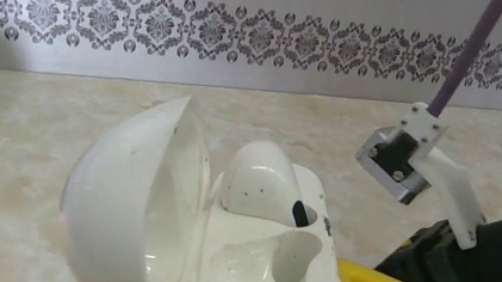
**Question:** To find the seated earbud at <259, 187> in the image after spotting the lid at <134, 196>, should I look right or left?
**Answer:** right

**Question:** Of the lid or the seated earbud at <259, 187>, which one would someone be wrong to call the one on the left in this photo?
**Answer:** the seated earbud

